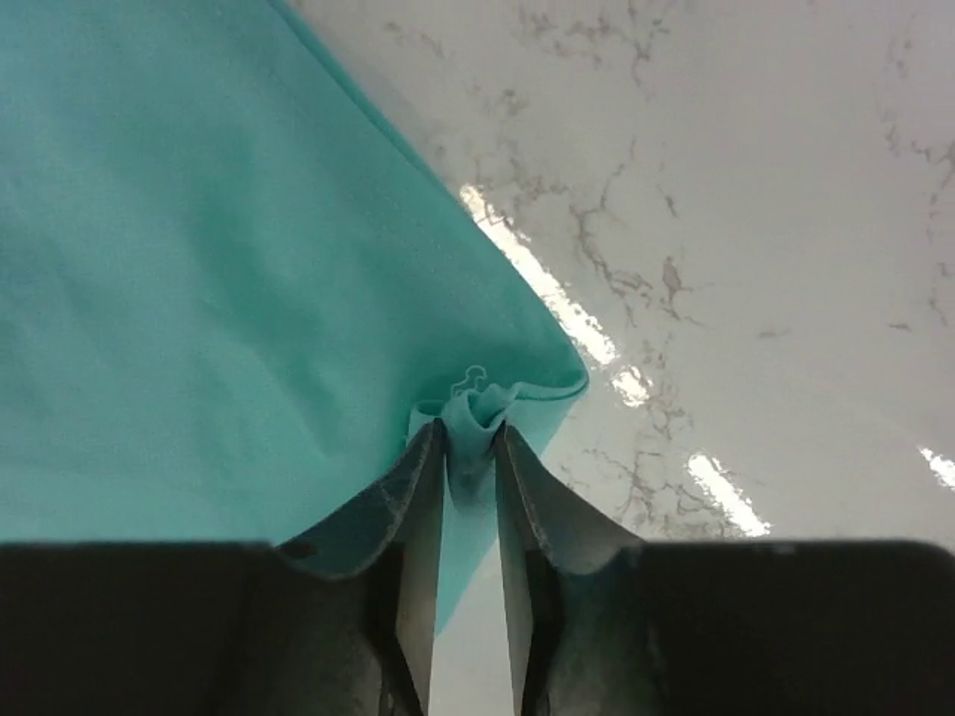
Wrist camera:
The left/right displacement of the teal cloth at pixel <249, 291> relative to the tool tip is 6 centimeters to the left.
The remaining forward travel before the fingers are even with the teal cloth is 4 centimeters.
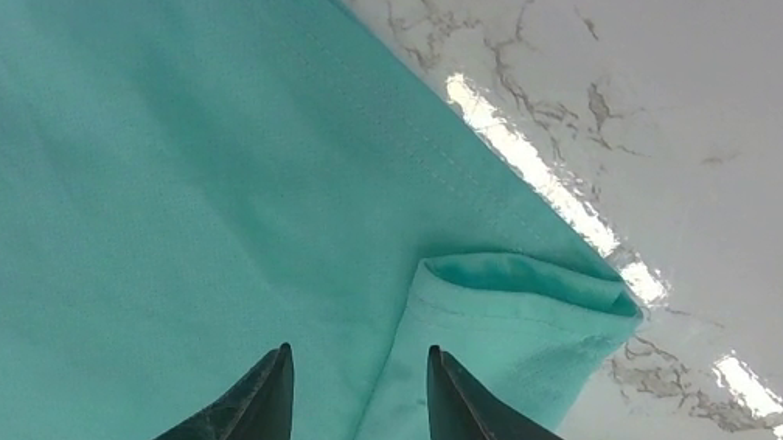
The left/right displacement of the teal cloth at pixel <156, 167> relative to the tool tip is 6 centimeters to the left.
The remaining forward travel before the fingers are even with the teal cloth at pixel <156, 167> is 7 centimeters.
